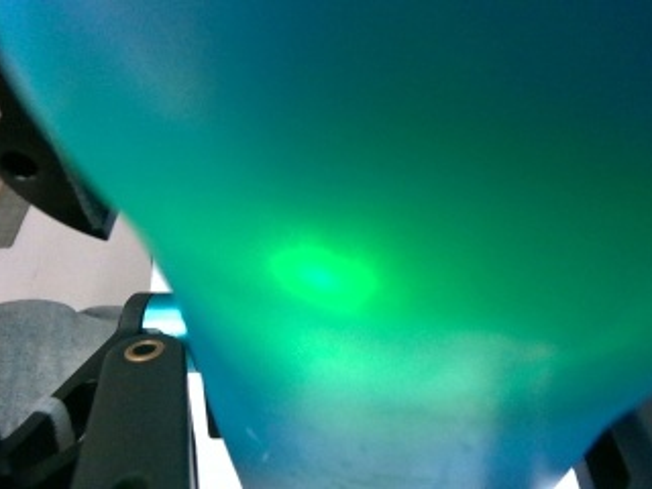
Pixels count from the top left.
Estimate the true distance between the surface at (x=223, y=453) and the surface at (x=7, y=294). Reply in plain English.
Measured in 3D, the distance from the surface at (x=223, y=453) to the surface at (x=7, y=294) is 0.99 meters.

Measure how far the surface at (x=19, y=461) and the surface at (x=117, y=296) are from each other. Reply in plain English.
A straight line from the surface at (x=19, y=461) to the surface at (x=117, y=296) would be 1.00 meters long.

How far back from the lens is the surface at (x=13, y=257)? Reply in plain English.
The camera's distance to the surface at (x=13, y=257) comes out to 1.02 meters.

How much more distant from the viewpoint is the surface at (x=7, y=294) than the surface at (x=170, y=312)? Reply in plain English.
The depth offset of the surface at (x=7, y=294) relative to the surface at (x=170, y=312) is 0.87 meters.

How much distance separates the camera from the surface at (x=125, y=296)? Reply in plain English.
The range from the camera to the surface at (x=125, y=296) is 0.96 meters.

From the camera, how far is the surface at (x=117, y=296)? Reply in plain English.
The surface at (x=117, y=296) has a depth from the camera of 0.96 meters.

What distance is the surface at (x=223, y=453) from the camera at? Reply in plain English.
The surface at (x=223, y=453) has a depth from the camera of 0.21 meters.

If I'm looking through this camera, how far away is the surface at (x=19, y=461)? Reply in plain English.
The distance between the lens and the surface at (x=19, y=461) is 0.06 meters.

